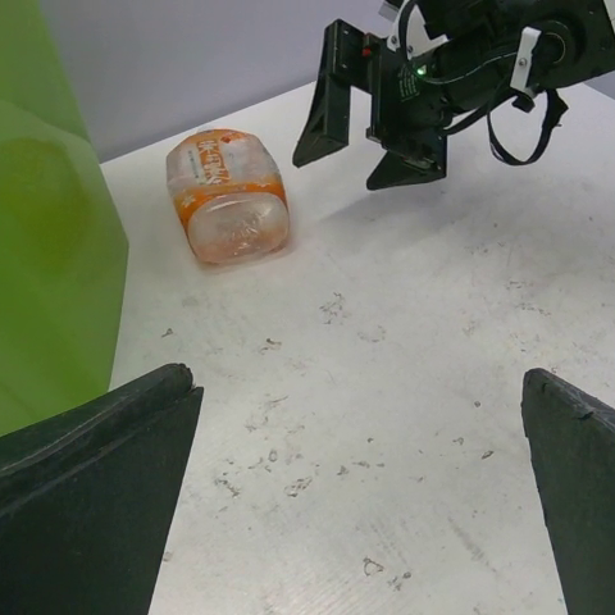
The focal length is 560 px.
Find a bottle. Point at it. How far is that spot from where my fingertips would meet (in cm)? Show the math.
Where the fingertips would meet: pixel (355, 377), depth ~ 14.9 cm
Bottle: pixel (224, 185), depth ~ 52.9 cm
Ahead = object depth - fingertip depth = 52.9 - 14.9 = 38.0 cm
Right of the fingertips ~ -13.8 cm
Down from the fingertips ~ -14.0 cm
Straight-line distance = sqrt(ahead**2 + right**2 + down**2) = sqrt(38.0**2 + (-13.8)**2 + (-14.0)**2) = 42.8 cm
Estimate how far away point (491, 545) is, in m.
0.389
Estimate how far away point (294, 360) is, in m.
0.484
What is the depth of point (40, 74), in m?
0.377
